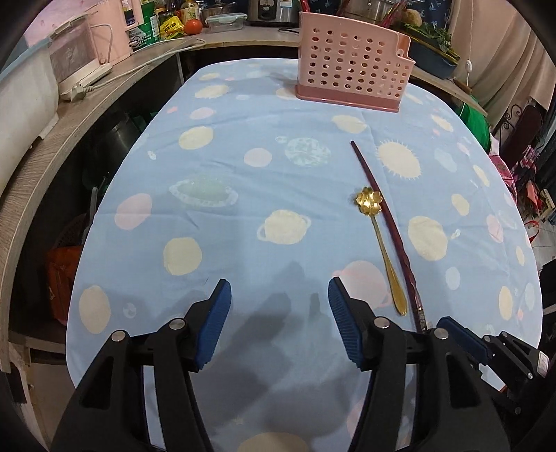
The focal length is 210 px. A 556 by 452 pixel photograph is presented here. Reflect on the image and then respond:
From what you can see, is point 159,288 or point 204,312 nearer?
point 204,312

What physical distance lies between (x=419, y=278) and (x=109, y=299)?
0.911 ft

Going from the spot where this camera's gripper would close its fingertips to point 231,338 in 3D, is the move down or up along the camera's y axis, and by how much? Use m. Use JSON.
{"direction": "down", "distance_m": 0.045}

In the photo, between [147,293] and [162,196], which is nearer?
[147,293]

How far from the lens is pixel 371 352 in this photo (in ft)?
0.20

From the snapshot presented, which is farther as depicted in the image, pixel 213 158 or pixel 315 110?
pixel 315 110

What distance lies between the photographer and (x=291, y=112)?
0.27 meters

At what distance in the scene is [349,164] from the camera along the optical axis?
219 millimetres

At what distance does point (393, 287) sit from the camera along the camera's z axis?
0.15 m

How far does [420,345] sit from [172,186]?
9.14 inches

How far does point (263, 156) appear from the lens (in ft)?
0.72

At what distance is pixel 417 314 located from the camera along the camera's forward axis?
0.455ft

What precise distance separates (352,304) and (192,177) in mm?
188

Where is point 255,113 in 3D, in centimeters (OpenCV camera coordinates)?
(-3.1, -15.3, 26.4)

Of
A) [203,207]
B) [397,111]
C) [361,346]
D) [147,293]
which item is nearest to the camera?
[361,346]

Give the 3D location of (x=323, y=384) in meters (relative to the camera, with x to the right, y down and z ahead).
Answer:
(0.032, 0.112, 0.118)

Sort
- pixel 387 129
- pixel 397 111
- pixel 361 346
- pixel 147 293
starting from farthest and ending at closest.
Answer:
pixel 397 111 > pixel 387 129 > pixel 147 293 > pixel 361 346

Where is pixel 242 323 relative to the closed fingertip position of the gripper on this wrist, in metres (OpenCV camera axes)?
(-0.026, 0.035, 0.009)

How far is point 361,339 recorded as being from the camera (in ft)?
0.23

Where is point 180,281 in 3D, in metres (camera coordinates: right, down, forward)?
(-0.077, 0.044, 0.152)

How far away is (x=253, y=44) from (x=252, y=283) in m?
0.60

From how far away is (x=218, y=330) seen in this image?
0.09m

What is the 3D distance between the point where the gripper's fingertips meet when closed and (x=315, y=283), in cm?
3.9

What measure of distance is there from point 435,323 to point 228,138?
0.29 meters

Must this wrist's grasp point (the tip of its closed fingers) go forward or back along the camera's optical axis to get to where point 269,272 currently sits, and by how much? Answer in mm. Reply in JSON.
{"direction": "forward", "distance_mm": 29}

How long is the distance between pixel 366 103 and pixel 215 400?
41.3 cm

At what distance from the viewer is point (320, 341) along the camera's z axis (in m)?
0.13
